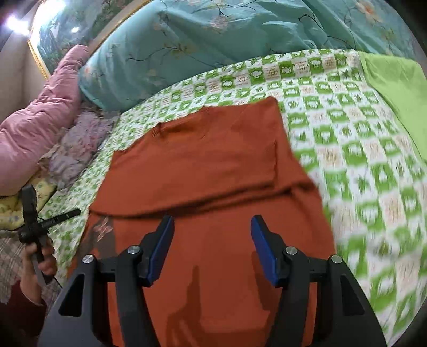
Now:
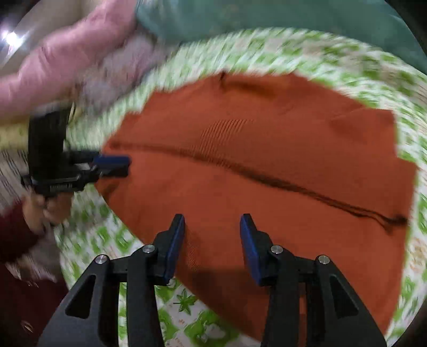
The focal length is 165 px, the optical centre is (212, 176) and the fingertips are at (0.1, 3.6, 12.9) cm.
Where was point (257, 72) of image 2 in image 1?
[181, 115]
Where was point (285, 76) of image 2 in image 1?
[199, 112]
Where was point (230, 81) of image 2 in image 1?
[166, 128]
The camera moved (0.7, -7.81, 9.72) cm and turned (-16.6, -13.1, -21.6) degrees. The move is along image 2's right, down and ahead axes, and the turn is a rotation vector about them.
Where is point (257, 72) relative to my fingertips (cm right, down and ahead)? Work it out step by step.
Match in image 1: (181, 115)
Lens distortion: too large to triangulate
Depth by eye: about 24.2 cm
Right of the camera: about 8.0 cm
Down from the camera: about -18.5 cm
From the fingertips = (right, down, depth) - fingertips = (8.0, -18.5, 24.2) - (0.1, 3.6, 12.9) = (7.9, -22.1, 11.3) cm
Between the fingers? no
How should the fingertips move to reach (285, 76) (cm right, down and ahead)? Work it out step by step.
Match in image 1: (199, 112)
Lens distortion: too large to triangulate
Depth by eye: about 20.8 cm
Right of the camera: about 11.7 cm
Down from the camera: about -15.9 cm
From the fingertips = (right, down, depth) - fingertips = (11.7, -15.9, 20.8) - (0.1, 3.6, 12.9) = (11.6, -19.5, 7.9) cm
Between the fingers? no
